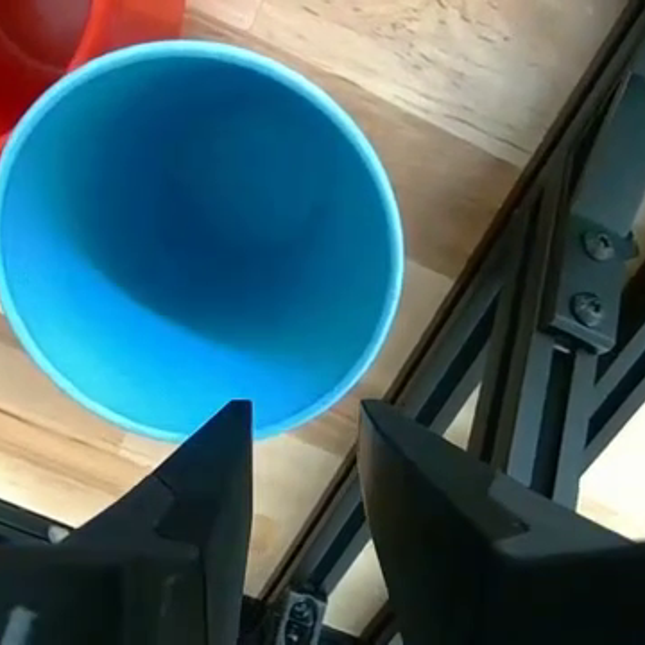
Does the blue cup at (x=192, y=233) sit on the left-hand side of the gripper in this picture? Yes
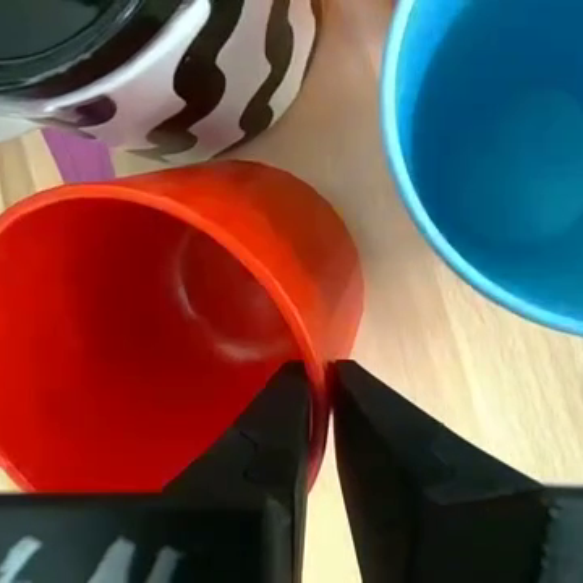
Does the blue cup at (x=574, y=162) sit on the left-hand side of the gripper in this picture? No
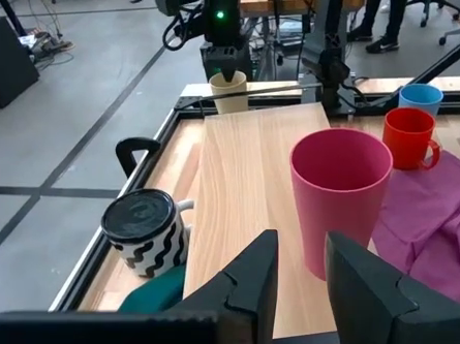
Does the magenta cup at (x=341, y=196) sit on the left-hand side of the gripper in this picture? No
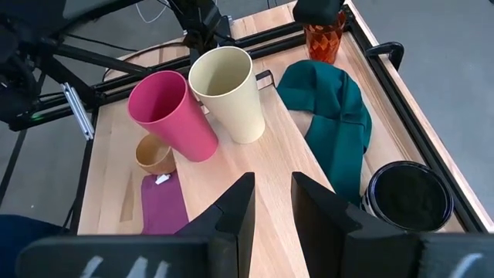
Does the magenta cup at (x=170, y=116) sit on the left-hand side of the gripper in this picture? Yes
